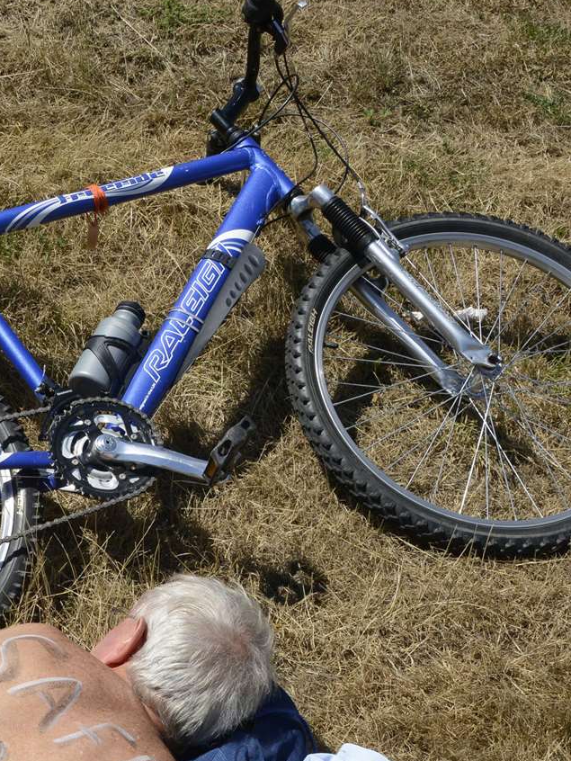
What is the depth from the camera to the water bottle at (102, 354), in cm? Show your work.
Opposite edges: (136, 302), (81, 397)
True size across the view ≈ 37.2 cm
Size in the image = √((136 - 81)² + (397 - 302)²) = 110 px
Focal length ≈ 980 px
Distance = focal length · true size / size in the image = 980 · 37.2 / 110 = 331.4 cm
